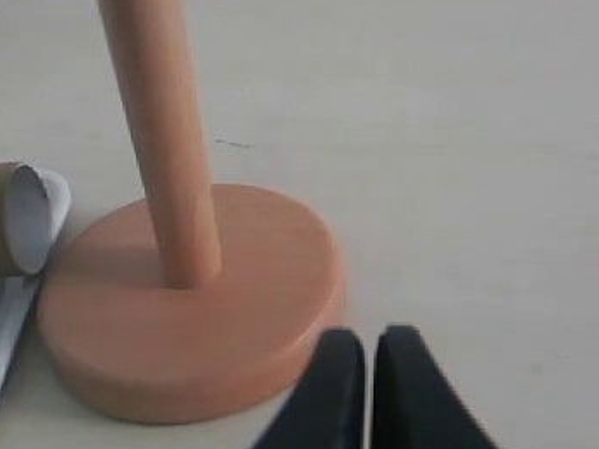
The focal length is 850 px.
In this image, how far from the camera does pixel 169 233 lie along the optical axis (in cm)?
34.8

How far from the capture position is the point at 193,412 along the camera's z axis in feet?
1.099

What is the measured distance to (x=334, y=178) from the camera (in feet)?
1.485

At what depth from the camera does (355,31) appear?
1.917 feet

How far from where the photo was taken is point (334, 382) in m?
0.099

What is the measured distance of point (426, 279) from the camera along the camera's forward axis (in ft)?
1.265

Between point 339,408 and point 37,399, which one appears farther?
point 37,399

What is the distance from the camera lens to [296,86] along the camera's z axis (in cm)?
53.2

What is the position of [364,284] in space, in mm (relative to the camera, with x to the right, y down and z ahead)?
(29, 27, 387)

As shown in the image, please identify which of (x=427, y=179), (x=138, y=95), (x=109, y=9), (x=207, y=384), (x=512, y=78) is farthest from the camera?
(x=512, y=78)

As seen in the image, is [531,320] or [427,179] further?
[427,179]

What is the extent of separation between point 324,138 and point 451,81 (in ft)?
0.320

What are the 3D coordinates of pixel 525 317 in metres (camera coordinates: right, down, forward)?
(0.097, 0.040, 0.362)

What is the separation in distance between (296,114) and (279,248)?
14.7 centimetres

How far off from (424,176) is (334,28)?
0.189 meters

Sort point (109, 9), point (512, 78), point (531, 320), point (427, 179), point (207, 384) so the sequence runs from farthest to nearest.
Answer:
point (512, 78), point (427, 179), point (531, 320), point (207, 384), point (109, 9)

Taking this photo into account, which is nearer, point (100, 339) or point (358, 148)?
point (100, 339)

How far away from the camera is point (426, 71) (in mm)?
534

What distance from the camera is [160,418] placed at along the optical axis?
33.7 centimetres

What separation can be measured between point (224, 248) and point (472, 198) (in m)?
0.131

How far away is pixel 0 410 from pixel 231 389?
94 mm

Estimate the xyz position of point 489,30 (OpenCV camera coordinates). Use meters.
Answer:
(0.131, -0.134, 0.570)

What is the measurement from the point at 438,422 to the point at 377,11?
549mm
